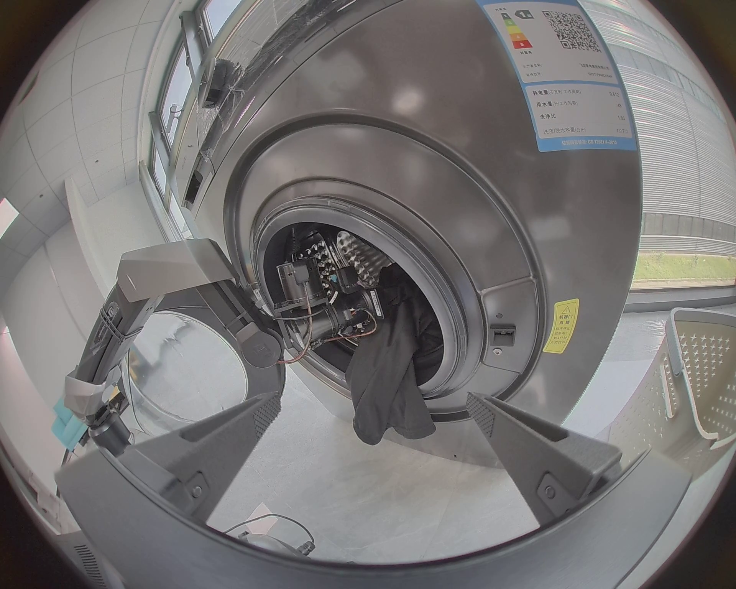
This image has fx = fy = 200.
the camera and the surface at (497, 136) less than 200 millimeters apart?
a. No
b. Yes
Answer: b.
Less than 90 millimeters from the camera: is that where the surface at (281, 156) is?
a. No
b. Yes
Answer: a.
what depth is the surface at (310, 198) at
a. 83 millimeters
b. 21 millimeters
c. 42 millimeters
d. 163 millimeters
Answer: d.
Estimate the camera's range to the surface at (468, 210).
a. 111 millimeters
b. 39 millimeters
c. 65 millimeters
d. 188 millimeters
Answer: a.
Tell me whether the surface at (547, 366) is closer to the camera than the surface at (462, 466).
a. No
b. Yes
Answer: b.
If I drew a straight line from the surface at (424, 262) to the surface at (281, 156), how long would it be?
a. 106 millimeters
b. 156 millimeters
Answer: b.
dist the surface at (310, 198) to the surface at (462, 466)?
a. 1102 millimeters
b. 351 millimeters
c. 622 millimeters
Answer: c.
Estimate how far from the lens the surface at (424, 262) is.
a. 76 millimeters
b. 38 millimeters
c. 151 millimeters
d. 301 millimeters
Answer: c.
